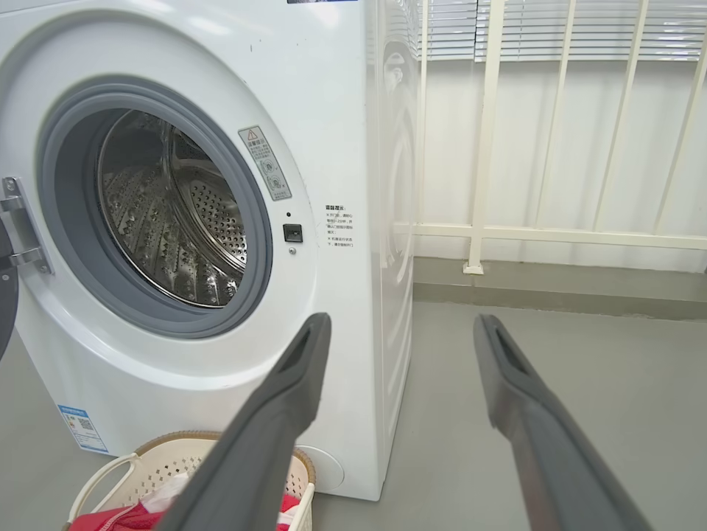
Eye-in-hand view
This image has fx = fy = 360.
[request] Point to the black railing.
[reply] Black railing not found.
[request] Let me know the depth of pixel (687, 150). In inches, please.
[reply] 39.2
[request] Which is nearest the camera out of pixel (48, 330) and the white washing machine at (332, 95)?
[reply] white washing machine at (332, 95)
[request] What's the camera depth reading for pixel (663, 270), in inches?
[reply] 46.5
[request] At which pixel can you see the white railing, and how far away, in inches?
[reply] (619, 239), 42.2in
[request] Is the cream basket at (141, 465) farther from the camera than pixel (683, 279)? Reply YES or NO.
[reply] NO.
